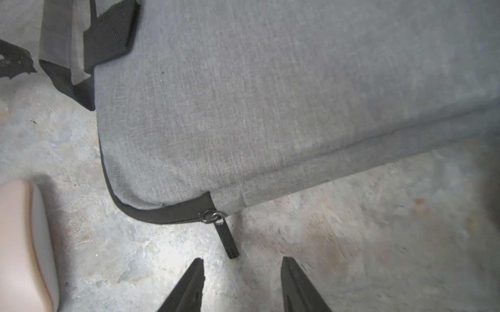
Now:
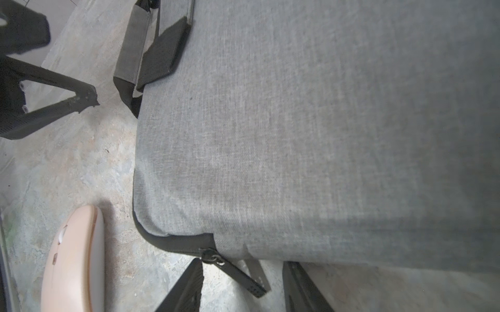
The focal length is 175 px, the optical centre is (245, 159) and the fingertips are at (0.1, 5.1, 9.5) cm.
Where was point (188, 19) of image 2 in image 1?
out of view
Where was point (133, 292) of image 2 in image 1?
[94, 254]
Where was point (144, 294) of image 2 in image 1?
[107, 252]
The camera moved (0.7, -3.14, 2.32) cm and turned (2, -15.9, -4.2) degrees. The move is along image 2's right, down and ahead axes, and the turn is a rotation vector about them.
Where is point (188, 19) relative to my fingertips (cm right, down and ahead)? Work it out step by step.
In image 1: out of view, so can't triangulate
Depth ≈ 13.4 cm
Right of the camera ≈ -4.3 cm
Down from the camera ≈ -10.1 cm
From the fingertips = (right, down, depth) - fingertips = (-4.3, -10.1, 13.4) - (0.1, 5.1, 9.5) = (-4.4, -15.2, 3.9) cm
If I closed now, would that point be between the fingertips? no
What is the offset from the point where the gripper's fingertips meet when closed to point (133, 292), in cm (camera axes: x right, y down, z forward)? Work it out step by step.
In image 1: (94, 254)
Lens distortion: small
With the camera's turn undone = (94, 254) rotated by (-2, 15.9, 4.2) degrees = (157, 237)
Shift in y = 237 - 292 = -55 px
Pixels from centre = 237 - 159 = 78 px
Depth = (focal length × move down - pixels from centre × move ahead) / shift = (175 × (-3.14) - 78 × 2.32) / (-55) = (-549.5 - 180.96) / (-55) = -730.46 / (-55) = 13.3 cm
Right of the camera ≈ -8.5 cm
Down from the camera ≈ 9.4 cm
From the fingertips = (right, down, depth) - fingertips = (-8.5, 9.4, 13.3) - (0.1, 5.1, 9.5) = (-8.6, 4.3, 3.8) cm
If I closed now, would that point be between the fingertips? no
